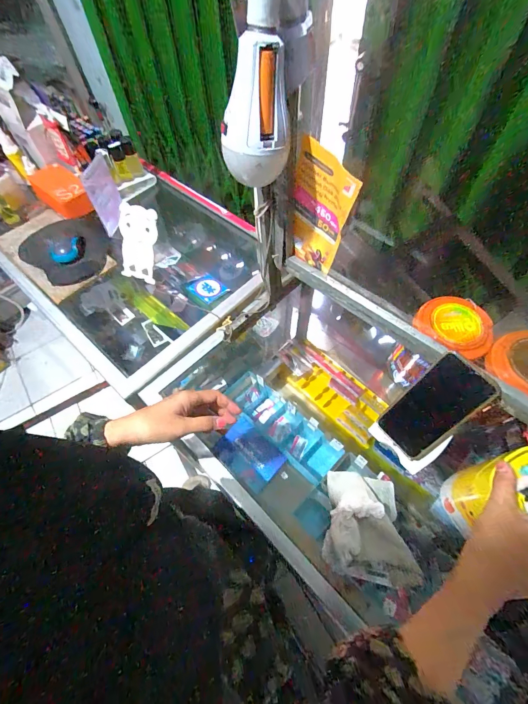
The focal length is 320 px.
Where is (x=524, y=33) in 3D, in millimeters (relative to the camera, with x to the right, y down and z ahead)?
(521, -637, 645)

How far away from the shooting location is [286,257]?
55.3 centimetres

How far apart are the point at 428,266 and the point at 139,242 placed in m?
0.818

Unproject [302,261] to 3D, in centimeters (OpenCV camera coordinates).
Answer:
(6.5, -15.2, 54.0)

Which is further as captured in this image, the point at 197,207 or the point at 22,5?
the point at 22,5

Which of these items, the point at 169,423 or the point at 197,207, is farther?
the point at 197,207

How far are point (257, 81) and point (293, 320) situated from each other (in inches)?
29.50

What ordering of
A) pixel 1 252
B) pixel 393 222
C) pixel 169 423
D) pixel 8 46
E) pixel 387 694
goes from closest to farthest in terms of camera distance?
pixel 387 694
pixel 169 423
pixel 1 252
pixel 393 222
pixel 8 46

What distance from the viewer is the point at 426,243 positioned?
0.953 metres

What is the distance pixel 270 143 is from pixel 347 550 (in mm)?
501

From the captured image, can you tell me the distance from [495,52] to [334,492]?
3.124 feet

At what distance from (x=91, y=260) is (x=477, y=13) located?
951mm

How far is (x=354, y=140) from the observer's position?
2.904 ft

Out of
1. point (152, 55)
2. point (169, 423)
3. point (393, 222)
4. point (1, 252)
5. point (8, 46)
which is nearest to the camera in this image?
point (169, 423)

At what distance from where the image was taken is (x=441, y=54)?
700 mm

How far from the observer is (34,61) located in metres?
1.448

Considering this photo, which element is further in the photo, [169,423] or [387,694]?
[169,423]

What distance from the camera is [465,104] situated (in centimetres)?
76.3

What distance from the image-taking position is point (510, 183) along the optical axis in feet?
2.643

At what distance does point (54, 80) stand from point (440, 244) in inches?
73.36

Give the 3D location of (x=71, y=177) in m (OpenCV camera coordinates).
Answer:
(-0.501, -0.455, 0.839)

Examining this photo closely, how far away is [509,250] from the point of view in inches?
34.09

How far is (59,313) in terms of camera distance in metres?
0.695
